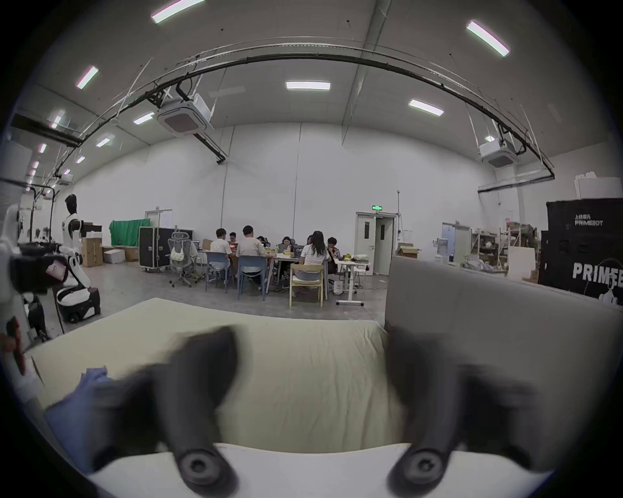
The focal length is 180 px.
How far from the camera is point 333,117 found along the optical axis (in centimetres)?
550.6

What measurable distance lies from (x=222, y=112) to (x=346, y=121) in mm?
4362

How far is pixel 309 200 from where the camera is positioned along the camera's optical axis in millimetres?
6031

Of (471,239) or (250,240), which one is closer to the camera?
(250,240)

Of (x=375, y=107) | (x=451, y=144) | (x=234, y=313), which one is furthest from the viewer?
(x=451, y=144)

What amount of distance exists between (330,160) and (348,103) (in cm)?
209.9

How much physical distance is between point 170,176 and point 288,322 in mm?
8081

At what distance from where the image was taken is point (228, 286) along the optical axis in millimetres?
3787

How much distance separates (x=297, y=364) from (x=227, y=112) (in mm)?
7315

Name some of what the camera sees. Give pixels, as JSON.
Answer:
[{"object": "blue fabric shirt", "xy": [79, 400]}, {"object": "grey upholstered panel", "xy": [489, 329]}]

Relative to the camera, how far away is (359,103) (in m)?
4.549

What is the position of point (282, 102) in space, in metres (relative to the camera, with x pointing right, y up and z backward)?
(-0.934, 4.731, -4.686)

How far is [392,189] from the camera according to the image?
6.081 meters

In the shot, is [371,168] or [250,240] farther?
[371,168]

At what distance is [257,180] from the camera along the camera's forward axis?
594.9cm

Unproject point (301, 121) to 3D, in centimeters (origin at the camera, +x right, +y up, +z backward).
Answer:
(-36.7, 476.7, -582.0)

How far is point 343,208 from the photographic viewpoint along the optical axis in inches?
239.31

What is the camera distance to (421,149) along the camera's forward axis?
6.001 meters
